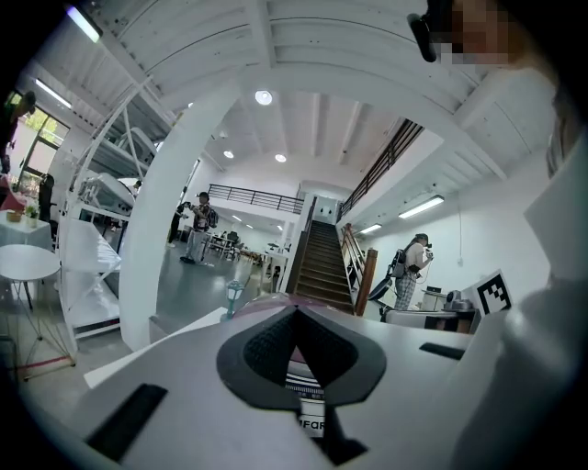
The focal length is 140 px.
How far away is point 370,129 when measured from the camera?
4356 mm

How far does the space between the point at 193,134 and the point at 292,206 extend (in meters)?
6.022

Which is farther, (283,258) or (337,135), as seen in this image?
(337,135)

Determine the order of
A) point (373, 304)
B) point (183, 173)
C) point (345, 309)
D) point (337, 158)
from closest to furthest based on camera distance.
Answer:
point (183, 173) → point (345, 309) → point (373, 304) → point (337, 158)

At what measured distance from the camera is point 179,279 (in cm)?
191.3

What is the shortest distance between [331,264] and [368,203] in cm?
188.7

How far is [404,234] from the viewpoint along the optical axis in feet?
10.408

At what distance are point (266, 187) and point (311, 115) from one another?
4.027 meters

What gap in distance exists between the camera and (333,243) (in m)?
4.873

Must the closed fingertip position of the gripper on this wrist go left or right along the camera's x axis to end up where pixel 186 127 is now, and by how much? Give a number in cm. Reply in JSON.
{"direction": "left", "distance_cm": 83.9}

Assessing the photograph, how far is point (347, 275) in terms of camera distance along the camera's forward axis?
131.65 inches

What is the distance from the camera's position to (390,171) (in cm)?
222.1

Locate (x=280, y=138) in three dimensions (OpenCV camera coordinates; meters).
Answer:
(-0.596, -4.824, 5.906)

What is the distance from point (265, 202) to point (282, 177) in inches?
64.32

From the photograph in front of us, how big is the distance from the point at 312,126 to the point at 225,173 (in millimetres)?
5385

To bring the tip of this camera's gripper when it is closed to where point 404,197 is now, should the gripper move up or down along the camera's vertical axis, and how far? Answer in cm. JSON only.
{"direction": "up", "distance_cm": 89.4}

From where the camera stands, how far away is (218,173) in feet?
23.836

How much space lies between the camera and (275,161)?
7.080 metres

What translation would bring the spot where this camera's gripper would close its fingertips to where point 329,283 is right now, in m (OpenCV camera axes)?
(0.825, 1.005, 2.931)

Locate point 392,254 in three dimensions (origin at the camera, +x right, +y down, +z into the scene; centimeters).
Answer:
(290.1, 51.3, 352.6)

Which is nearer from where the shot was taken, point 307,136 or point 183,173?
point 183,173

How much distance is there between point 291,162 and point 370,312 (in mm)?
7523

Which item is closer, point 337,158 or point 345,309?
point 345,309

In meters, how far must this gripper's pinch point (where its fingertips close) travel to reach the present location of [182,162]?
1.304

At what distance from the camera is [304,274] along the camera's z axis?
10.542 ft

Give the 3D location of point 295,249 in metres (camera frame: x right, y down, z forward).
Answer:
(0.044, 0.222, 2.525)

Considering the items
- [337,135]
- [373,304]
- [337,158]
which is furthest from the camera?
[337,158]
